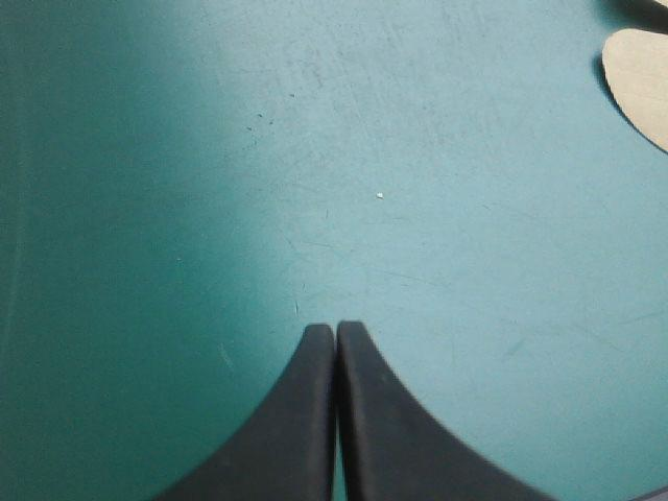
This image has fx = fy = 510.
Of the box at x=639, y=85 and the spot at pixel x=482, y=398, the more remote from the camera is the box at x=639, y=85.
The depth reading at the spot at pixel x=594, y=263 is 35.1 centimetres.
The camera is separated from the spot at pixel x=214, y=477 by 6.3 centimetres.
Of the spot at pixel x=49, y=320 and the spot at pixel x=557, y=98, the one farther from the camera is the spot at pixel x=557, y=98.
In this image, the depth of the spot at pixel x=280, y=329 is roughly 33.4 centimetres.
